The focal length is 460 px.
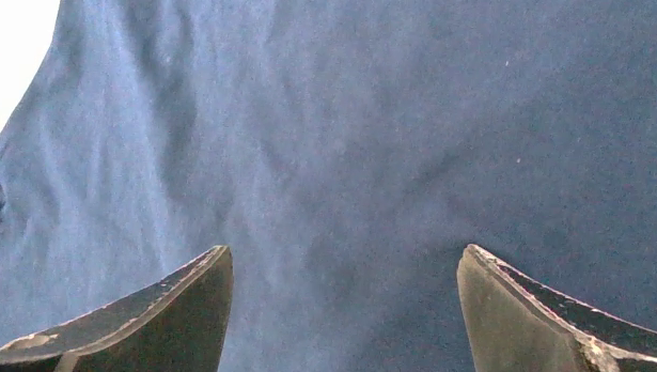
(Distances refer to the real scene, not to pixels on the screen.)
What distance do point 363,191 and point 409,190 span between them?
18mm

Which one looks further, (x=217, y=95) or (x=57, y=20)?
(x=57, y=20)

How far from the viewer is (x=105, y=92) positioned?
0.248 metres

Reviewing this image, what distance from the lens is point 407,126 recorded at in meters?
0.166

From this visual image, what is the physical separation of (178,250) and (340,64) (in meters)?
0.108

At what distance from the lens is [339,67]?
0.182 m

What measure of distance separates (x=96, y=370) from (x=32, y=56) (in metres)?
0.281

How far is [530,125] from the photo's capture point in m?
0.146

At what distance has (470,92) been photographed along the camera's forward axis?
156mm

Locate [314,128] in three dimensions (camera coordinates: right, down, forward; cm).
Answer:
(-0.5, -2.2, 18.4)

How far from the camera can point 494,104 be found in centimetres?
15.2

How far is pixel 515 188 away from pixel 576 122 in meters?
0.027

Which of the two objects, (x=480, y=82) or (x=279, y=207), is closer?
(x=480, y=82)

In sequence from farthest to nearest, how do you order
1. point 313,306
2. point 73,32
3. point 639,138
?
point 73,32
point 313,306
point 639,138

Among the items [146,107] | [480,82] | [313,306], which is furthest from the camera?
[146,107]

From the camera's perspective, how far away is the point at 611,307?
129mm

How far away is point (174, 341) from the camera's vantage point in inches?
3.88

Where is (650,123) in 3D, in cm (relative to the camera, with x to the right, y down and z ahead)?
(9.4, -1.8, 13.0)

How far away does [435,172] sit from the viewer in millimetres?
159

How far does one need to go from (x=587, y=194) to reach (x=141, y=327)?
0.412ft

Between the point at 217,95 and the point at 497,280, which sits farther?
the point at 217,95

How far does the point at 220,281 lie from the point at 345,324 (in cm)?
5.6

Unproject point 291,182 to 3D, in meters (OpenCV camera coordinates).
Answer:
(-0.015, -0.001, 0.187)
